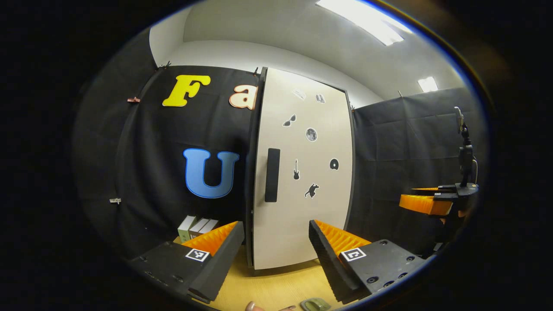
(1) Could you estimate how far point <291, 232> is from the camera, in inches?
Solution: 14.9 inches
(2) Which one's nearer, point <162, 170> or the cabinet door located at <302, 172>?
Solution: the cabinet door located at <302, 172>
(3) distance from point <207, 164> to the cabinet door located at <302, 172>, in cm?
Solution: 55.3 centimetres
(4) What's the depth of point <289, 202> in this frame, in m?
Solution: 0.386 metres
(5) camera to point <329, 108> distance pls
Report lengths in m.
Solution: 0.464 metres
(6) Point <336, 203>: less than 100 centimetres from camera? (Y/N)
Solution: Y
